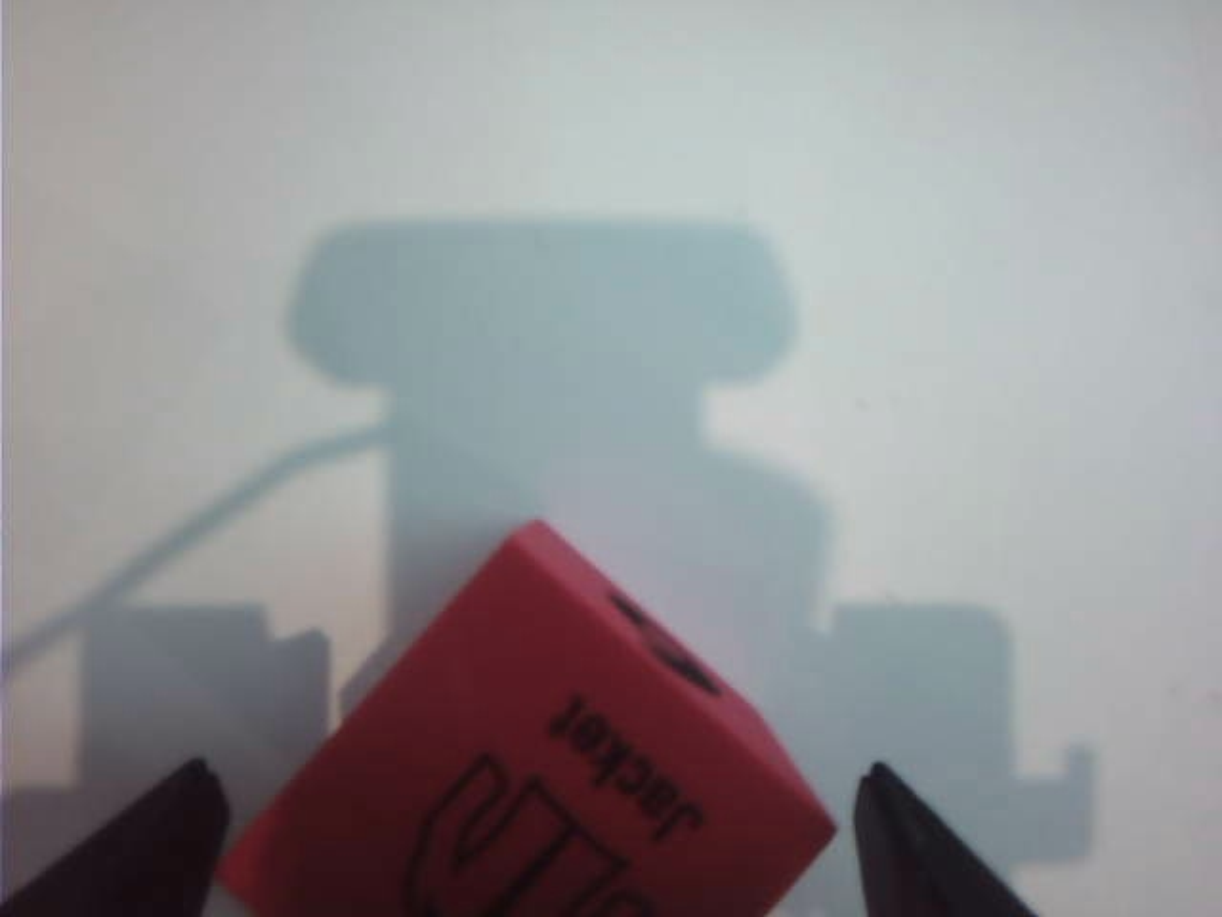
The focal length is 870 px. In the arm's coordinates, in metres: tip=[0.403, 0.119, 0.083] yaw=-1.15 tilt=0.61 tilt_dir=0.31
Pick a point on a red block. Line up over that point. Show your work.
Red block: pixel (537, 726)
Where the gripper would land: (541, 788)
Gap right in the picture ≈ 0.000 m
Gap up in the picture ≈ 0.007 m
Picture right, in the arm's axes = (cos(yaw), sin(yaw)) = (cos(-1.15), sin(-1.15)) = (0.408, -0.913)
Picture up, in the arm's axes = (-sin(yaw), cos(yaw)) = (0.913, 0.408)
Move = gap right × picture right + gap up × picture up = 0.000 × (0.408, -0.913) + 0.007 × (0.913, 0.408) = (0.006, 0.003) m
Target = tip + move = (0.403, 0.119) + (0.006, 0.003) = (0.409, 0.122) m
Length of the move = √(0.006² + 0.003²) = 0.007 m
Lined up before the move (within 0.02 m)? 0.007 < 0.02, so yes
